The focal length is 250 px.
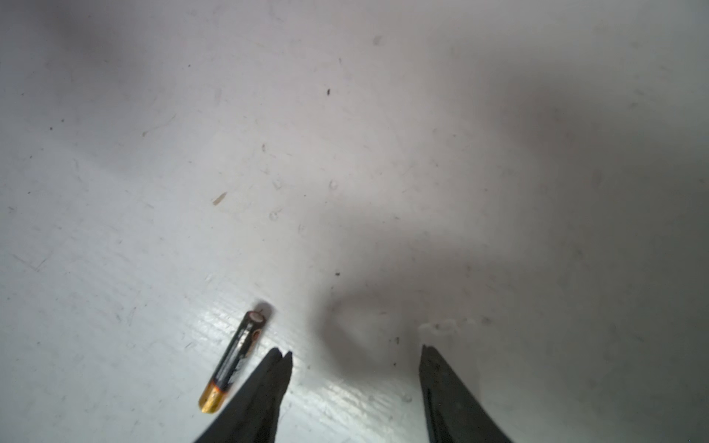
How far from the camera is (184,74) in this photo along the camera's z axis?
0.410ft

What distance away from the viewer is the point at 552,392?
0.111m

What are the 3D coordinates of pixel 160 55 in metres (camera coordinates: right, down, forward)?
(-0.098, -0.077, 0.126)

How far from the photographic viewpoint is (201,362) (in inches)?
4.68

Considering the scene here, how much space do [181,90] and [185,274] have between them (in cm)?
8.5

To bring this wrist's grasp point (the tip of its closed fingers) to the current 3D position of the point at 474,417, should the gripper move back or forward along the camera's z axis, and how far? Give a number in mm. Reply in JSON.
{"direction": "back", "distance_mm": 32}

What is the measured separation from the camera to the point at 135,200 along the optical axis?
12.3 centimetres

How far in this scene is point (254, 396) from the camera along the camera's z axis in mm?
69

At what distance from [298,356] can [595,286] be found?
0.139 meters

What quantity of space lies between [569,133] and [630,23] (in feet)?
0.188

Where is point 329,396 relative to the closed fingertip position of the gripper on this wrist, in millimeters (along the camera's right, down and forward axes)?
(-10, 28, 22)

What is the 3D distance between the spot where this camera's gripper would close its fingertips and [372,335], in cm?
2.4

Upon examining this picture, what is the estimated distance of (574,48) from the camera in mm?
118

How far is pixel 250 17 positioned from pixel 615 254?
20.3 cm

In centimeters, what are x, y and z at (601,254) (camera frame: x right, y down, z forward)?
(11.2, 1.6, 11.3)

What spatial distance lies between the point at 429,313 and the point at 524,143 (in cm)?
8.7

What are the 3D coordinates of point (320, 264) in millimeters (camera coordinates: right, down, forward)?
(-16, 21, 118)

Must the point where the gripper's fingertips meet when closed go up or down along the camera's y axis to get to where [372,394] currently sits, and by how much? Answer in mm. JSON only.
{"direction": "down", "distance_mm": 26}

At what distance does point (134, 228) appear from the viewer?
0.402ft

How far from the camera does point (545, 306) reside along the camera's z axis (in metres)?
0.113

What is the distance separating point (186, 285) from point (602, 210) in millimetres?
197

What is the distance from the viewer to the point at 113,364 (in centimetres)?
12.0
